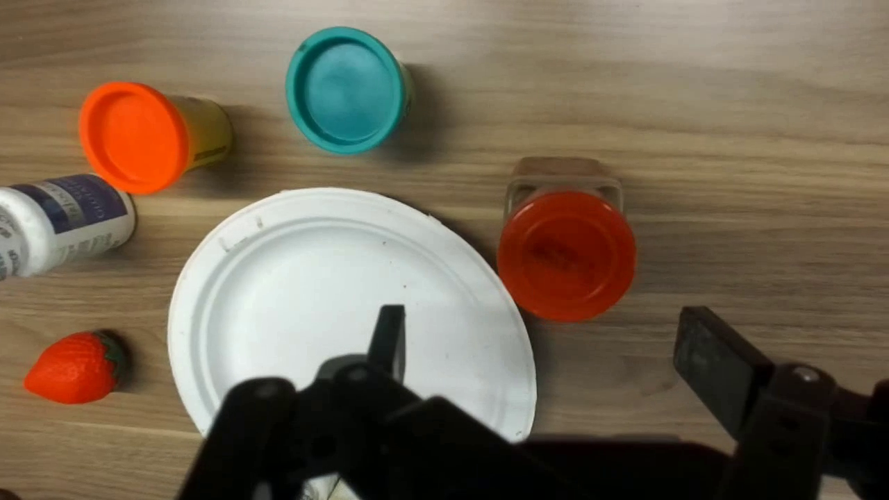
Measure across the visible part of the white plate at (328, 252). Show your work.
True size ≈ 19.9 cm
Opposite edges: (170, 309), (520, 316)
Size in the image = √((520 - 170)² + (316 - 309)²) = 350 px
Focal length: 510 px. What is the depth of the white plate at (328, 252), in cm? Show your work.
Depth = focal length × true size / size in the image = 510 × 19.9 / 350 = 29.0 cm
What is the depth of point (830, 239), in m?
0.247
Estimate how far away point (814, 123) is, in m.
0.233
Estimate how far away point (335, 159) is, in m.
0.277
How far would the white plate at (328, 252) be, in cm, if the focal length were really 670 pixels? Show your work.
Depth = focal length × true size / size in the image = 670 × 19.9 / 350 = 38.1 cm
